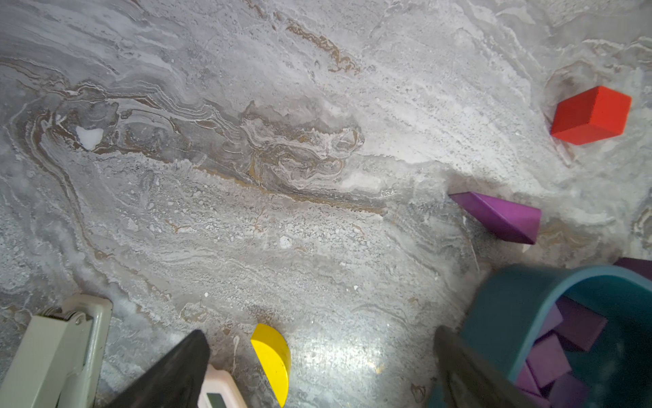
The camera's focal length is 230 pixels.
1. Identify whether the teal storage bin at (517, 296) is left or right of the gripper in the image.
Right
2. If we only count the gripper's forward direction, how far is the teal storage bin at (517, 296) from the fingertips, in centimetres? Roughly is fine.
5 centimetres
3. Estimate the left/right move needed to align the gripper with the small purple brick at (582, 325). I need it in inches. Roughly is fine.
Right by 8 inches
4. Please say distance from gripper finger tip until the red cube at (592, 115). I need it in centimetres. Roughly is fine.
25 centimetres
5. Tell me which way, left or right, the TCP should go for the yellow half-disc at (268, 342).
Left
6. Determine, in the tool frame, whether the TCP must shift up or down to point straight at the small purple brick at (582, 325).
Down
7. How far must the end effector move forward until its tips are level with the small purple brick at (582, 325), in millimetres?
57 millimetres
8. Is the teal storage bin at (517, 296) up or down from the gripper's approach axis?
Down
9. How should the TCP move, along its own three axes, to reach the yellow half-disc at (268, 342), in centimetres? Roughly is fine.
Left by 4 centimetres / down by 7 centimetres / forward by 5 centimetres
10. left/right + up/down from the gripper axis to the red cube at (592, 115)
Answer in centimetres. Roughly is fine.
Right by 21 centimetres / up by 7 centimetres
